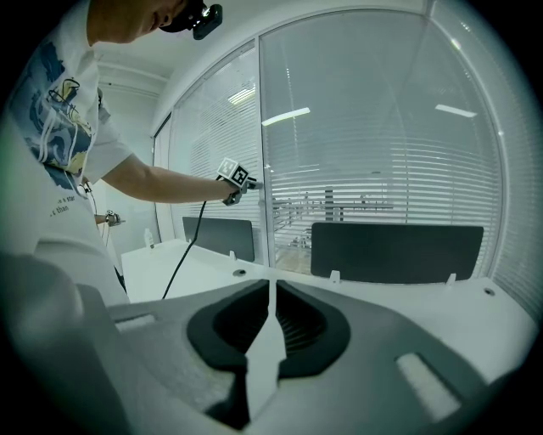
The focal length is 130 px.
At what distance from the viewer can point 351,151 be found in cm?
42.9

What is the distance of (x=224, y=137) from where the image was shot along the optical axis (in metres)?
0.730

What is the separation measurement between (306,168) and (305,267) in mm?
447

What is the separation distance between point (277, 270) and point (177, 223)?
3.902 ft

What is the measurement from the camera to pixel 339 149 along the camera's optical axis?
450mm

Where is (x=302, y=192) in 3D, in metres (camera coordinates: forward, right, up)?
(0.546, 0.133, 0.099)

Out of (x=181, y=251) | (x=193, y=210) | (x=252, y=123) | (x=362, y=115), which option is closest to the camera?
(x=362, y=115)

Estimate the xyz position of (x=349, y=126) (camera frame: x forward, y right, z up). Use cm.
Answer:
(41.2, 31.7, 36.1)

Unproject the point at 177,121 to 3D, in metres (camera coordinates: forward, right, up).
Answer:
(1.068, -1.071, 1.058)

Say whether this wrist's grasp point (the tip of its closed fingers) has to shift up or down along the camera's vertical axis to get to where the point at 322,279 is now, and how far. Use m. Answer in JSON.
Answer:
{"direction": "down", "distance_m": 0.222}

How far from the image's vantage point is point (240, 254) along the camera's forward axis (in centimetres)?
72.1

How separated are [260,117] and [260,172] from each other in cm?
30.7

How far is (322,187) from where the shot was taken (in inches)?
19.82

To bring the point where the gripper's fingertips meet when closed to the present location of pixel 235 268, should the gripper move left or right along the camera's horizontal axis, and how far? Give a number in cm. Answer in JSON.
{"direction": "left", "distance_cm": 18.8}

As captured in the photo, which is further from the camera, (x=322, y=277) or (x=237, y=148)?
(x=237, y=148)

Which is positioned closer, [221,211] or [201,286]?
[201,286]

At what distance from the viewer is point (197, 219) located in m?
0.903

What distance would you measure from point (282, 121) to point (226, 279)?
805mm

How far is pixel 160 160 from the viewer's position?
141.9 cm

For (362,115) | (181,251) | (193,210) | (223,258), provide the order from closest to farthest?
(362,115)
(223,258)
(181,251)
(193,210)

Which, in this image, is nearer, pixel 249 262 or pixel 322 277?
pixel 322 277

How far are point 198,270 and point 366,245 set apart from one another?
0.793 metres

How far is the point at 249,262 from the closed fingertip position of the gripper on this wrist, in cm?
63.6

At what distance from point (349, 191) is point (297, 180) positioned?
22.5 centimetres

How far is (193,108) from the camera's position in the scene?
35.27 inches

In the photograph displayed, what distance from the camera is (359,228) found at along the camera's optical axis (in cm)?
41.4

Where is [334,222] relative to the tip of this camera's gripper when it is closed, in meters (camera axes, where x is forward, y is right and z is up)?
(0.362, 0.250, 0.025)
